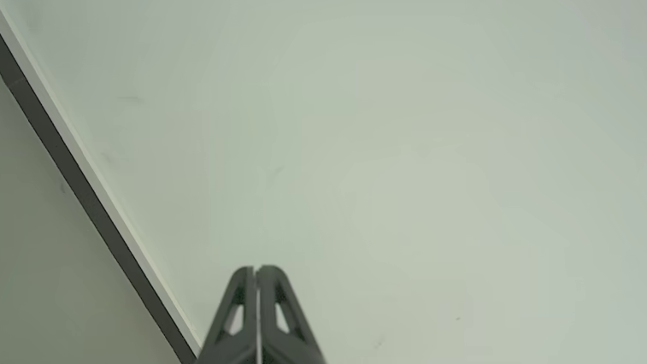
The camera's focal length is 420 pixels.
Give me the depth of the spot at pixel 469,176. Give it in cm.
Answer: 73.4 centimetres.
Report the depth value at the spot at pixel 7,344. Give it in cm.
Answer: 47.2 centimetres.
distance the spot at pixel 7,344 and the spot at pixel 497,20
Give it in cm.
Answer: 81.6 centimetres.
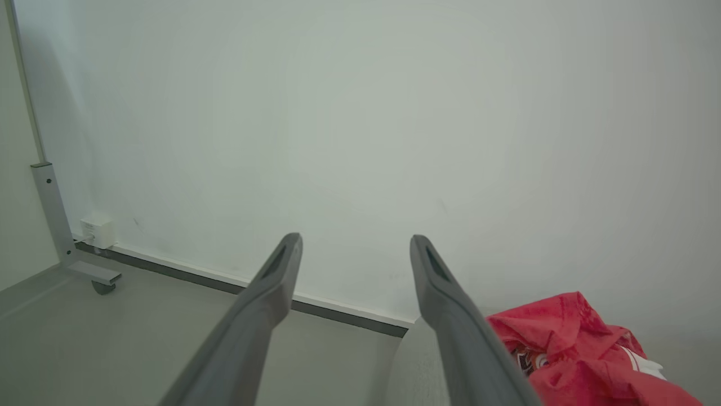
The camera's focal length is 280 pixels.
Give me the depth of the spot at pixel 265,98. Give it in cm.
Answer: 63.8 centimetres.
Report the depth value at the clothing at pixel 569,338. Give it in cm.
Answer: 27.3 centimetres.
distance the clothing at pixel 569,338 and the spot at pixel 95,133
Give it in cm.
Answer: 115.9 centimetres.
